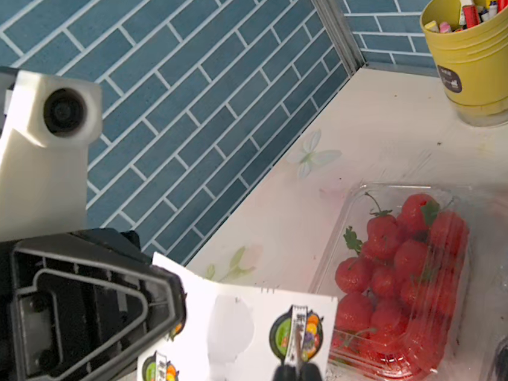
After the wrist spins the camera 180 degrees about its viewing axis, where does the strawberry fruit box at pixel (393,266) appear, left or right?
Left.
Would you need to subtract from the strawberry fruit box at pixel (393,266)'s x-coordinate to reach the centre's x?
Yes.
